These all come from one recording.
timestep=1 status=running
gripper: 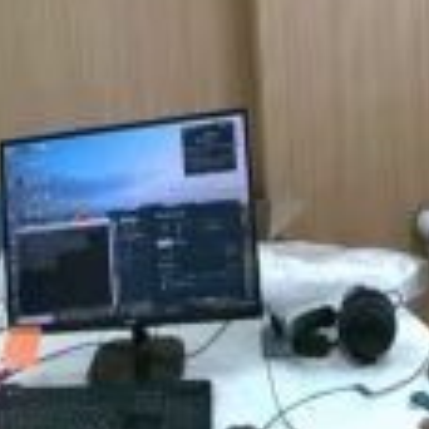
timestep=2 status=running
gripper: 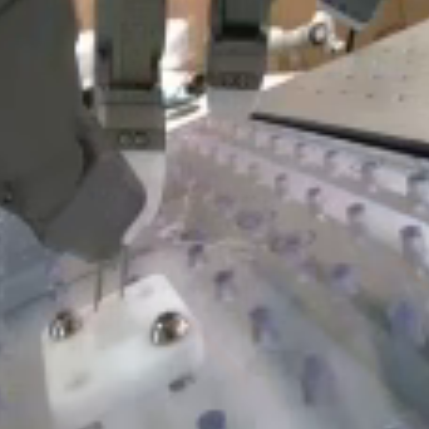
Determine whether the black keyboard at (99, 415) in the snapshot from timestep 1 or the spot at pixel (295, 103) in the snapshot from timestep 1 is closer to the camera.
the black keyboard at (99, 415) in the snapshot from timestep 1

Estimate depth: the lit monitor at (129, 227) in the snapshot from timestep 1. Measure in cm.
108 centimetres

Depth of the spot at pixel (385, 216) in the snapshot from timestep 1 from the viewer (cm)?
275 centimetres

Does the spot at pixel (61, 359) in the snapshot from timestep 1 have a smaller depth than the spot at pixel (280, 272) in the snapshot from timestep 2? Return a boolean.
false

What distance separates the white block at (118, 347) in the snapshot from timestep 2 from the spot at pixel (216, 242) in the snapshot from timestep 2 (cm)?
6 centimetres

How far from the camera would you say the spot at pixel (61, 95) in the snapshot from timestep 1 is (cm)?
270 centimetres

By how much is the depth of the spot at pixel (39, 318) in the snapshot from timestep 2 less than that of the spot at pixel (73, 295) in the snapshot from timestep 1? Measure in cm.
91 centimetres

